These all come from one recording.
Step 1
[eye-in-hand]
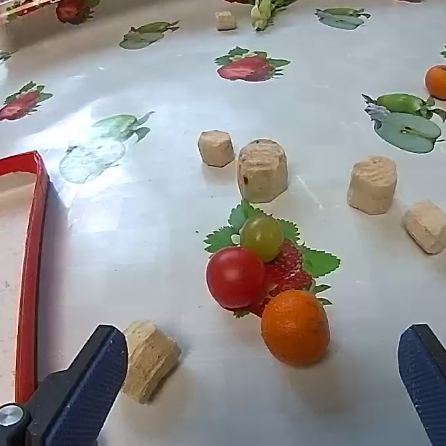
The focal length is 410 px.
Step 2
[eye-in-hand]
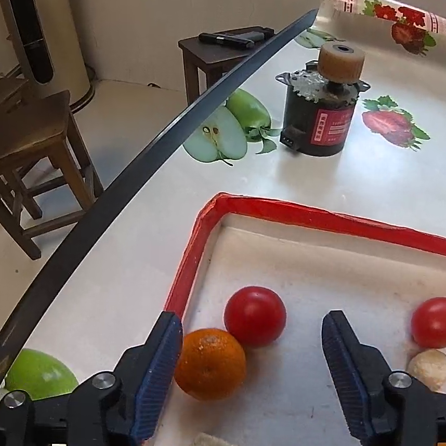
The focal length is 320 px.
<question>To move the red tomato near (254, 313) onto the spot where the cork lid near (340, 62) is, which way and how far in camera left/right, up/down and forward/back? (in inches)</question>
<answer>right 2.4, then up 6.2, then forward 1.7</answer>
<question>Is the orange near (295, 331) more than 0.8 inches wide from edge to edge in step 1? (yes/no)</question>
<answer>Yes.</answer>
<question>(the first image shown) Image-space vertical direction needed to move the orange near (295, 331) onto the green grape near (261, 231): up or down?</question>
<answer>up</answer>
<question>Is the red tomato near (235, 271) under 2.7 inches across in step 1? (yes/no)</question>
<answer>Yes.</answer>
